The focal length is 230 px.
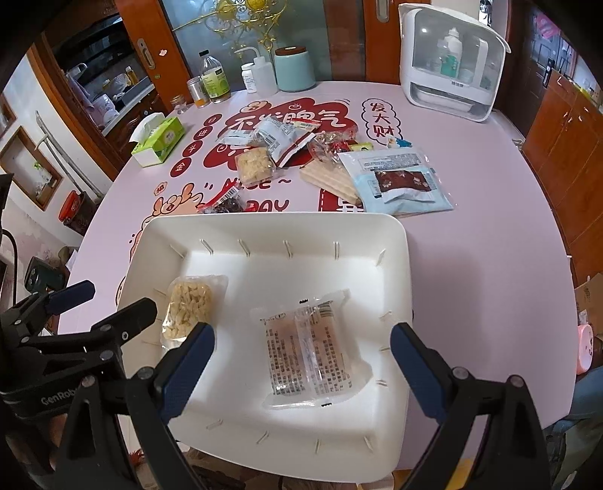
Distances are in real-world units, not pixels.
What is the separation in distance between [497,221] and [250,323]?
416mm

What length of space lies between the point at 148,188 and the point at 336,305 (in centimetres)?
49.0

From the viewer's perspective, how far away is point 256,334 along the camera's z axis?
0.263m

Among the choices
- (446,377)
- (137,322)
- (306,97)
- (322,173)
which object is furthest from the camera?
(306,97)

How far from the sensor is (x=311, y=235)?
256 millimetres

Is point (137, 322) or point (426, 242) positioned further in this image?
point (426, 242)

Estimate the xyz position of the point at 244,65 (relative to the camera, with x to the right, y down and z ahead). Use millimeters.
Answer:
(-175, -589, 497)

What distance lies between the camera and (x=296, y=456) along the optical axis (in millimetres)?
158

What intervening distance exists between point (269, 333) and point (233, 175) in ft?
0.992

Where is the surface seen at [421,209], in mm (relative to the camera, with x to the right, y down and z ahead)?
(169, -72, 292)

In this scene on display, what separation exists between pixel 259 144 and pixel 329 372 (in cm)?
37.6

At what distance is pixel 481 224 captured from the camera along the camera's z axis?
0.927 feet

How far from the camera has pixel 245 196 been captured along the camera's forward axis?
365 mm

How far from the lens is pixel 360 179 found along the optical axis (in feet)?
0.988

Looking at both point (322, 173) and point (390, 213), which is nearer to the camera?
point (390, 213)

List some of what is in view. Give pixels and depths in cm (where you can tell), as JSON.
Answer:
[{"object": "clear printed pack", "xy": [310, 348]}, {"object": "white tray", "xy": [392, 241], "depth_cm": 22.6}]

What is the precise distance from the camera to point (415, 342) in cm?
8.9

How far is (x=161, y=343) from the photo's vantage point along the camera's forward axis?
0.270 metres
